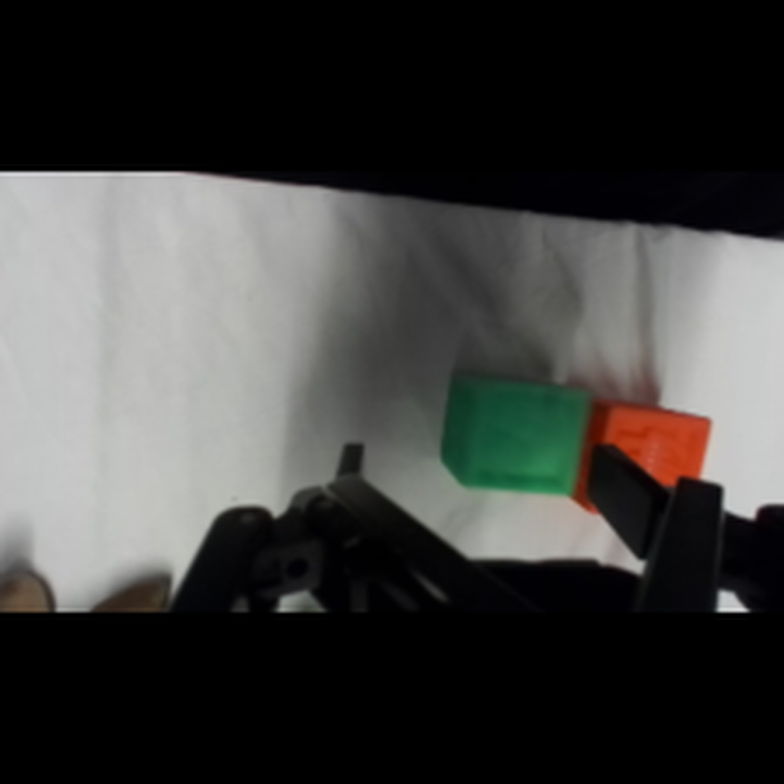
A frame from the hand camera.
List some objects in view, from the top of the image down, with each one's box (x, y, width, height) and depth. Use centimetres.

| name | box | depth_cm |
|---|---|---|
| green cube | [444, 378, 148, 119] | 21.6 |
| orange cube | [574, 402, 136, 109] | 21.6 |

